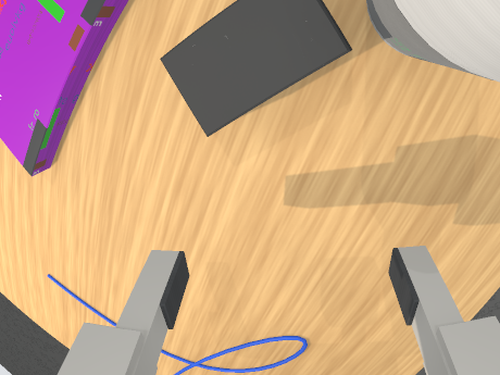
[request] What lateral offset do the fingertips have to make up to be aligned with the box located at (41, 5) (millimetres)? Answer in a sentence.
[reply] The off-center distance of the box located at (41, 5) from the gripper centerline is 153 millimetres left.
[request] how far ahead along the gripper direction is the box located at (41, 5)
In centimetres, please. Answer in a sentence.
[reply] Along the tool axis, the box located at (41, 5) sits beyond the tool tip by 6.9 centimetres.
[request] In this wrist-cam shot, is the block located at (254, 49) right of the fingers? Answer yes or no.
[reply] No.
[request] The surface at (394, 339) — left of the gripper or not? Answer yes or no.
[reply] No.
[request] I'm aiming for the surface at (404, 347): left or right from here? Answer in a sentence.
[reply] The side of the gripper that the surface at (404, 347) is on is the right.
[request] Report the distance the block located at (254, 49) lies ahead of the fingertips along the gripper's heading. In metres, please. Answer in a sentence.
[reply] The along-axis distance from the fingertips to the block located at (254, 49) works out to 0.020 metres.
